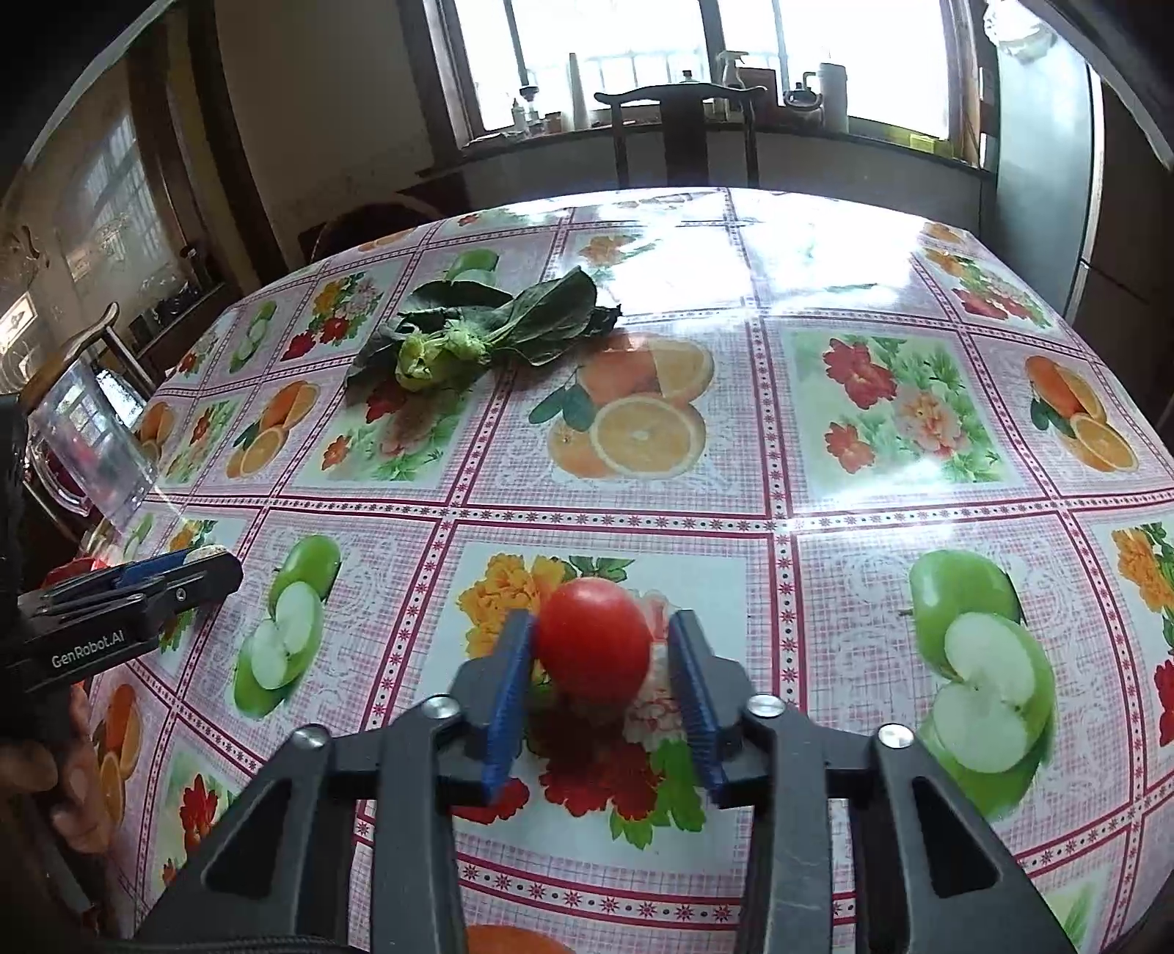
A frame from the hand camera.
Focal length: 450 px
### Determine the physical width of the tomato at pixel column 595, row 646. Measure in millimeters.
It measures about 29 millimeters.

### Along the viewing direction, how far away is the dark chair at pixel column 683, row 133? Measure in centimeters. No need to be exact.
Roughly 89 centimeters from the viewpoint.

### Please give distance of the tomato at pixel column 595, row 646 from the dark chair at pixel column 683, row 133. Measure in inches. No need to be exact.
Just about 52 inches.

